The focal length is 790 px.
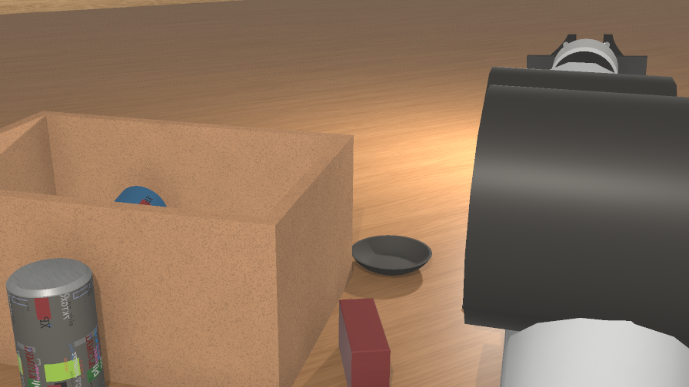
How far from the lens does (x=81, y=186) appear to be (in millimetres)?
942

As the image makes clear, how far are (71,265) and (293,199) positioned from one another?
0.192m

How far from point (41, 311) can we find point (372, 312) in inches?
11.23

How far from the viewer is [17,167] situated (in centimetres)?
87.7

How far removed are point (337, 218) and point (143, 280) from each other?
0.225 metres

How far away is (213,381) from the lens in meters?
0.680

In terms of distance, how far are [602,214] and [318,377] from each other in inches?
18.43

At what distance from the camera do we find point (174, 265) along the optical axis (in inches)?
25.54

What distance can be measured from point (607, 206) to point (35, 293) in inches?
18.47

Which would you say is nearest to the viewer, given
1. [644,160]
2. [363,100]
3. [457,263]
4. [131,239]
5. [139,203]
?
[644,160]

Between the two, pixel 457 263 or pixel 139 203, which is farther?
pixel 457 263

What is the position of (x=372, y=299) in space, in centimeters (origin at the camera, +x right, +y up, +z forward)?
(2.7, -10.1, 74.8)

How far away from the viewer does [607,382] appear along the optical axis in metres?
0.310

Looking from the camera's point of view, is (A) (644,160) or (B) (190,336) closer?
(A) (644,160)

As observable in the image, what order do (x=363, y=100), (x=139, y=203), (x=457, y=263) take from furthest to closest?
(x=363, y=100)
(x=457, y=263)
(x=139, y=203)

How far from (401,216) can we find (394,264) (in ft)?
0.535

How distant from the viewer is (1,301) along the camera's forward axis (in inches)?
27.88

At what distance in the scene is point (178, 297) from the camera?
2.162 feet

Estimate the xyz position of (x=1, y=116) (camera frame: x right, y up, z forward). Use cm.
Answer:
(-67.9, 15.3, 156.0)

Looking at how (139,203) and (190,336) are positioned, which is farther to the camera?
(139,203)

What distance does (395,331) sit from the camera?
0.794 m

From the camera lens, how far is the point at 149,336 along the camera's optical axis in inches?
26.79

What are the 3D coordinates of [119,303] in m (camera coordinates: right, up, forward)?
(-0.193, -0.095, 0.676)
